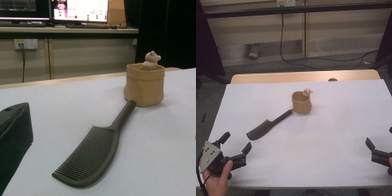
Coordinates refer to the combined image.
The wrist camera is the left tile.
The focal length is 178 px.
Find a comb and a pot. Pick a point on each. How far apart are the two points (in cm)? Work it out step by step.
Comb: pixel (96, 150), depth ≈ 22.8 cm
Pot: pixel (145, 84), depth ≈ 34.2 cm
Gap across the image ≈ 13.2 cm
Depth gap = 34.2 - 22.8 = 11.4 cm
Total distance = sqrt(gap across the image^2 + depth gap^2) = sqrt(13.2^2 + 11.4^2) = 17.4 cm
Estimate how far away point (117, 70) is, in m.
1.89
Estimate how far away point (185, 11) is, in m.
1.28
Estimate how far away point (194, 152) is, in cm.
24.7
